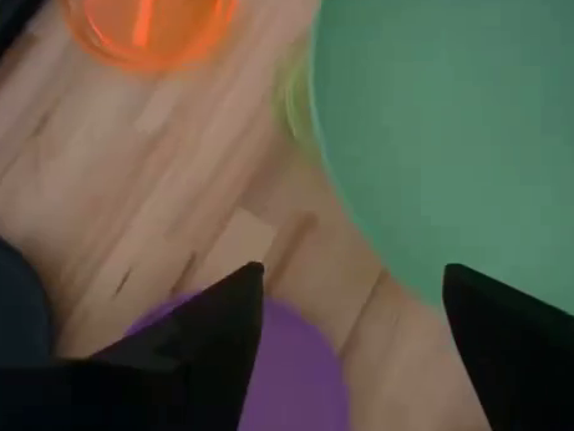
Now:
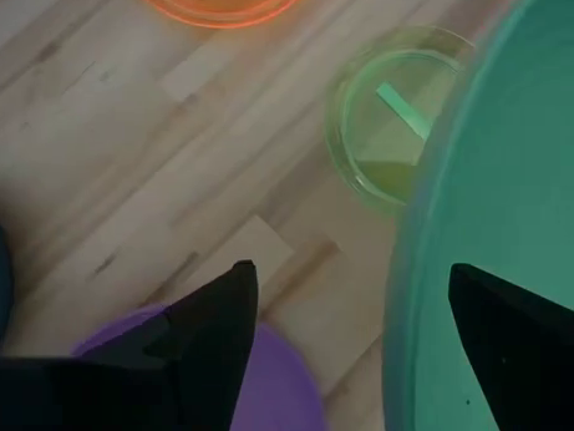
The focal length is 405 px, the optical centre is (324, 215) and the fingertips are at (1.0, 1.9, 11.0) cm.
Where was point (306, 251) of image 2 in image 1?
[289, 227]
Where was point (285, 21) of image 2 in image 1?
[224, 46]
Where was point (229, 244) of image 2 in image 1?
[223, 237]
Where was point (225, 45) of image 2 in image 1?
[178, 79]
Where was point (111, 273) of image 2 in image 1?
[130, 286]
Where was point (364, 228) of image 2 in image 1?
[334, 196]
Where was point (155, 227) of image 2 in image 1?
[157, 238]
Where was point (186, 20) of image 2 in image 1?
[142, 69]
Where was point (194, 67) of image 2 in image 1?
[157, 104]
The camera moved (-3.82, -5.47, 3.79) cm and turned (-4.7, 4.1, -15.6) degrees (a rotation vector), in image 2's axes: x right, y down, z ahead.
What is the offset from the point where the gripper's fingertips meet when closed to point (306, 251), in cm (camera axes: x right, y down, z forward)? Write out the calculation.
Match in image 1: (289, 227)
Lens distortion: small
With the camera's turn undone = (289, 227) rotated by (4.7, -4.1, 15.6) degrees = (262, 180)
Shift in y = 180 − 251 = -71 px
Pixels from centre = 180 − 215 = -35 px
Depth = (focal length × move down − pixels from centre × move ahead) / shift = (405 × (-5.47) − (-35) × 3.79) / (-71) = (-2215.35 − (-132.65)) / (-71) = -2082.7 / (-71) = 29.3 cm
Right of the camera = (x − centre x) × depth / focal length = (306 − 324) × 29.3 / 405 = -1.3 cm
Down from the camera = (y − centre y) × depth / focal length = (251 − 215) × 29.3 / 405 = 2.6 cm
Offset = (right, down, depth) − fingertips = (-1.3, 2.6, 29.3) − (1.0, 1.9, 11.0) = (-2.3, 0.7, 18.3) cm
Between the fingers? no
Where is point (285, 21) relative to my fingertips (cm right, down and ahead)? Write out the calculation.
Match in image 1: (224, 46)
Lens distortion: small
With the camera's turn undone = (224, 46) rotated by (4.7, -4.1, 15.6) degrees = (245, -24)
Shift in y = -24 − 21 = -45 px
Pixels from centre = -24 − 215 = -239 px
Depth = (focal length × move down − pixels from centre × move ahead) / shift = (405 × (-5.47) − (-239) × 3.79) / (-45) = (-2215.35 − (-905.81)) / (-45) = -1309.54 / (-45) = 29.1 cm
Right of the camera = (x − centre x) × depth / focal length = (285 − 324) × 29.1 / 405 = -2.8 cm
Down from the camera = (y − centre y) × depth / focal length = (21 − 215) × 29.1 / 405 = -13.9 cm
Offset = (right, down, depth) − fingertips = (-2.8, -13.9, 29.1) − (1.0, 1.9, 11.0) = (-3.8, -15.8, 18.1) cm
Between the fingers? no
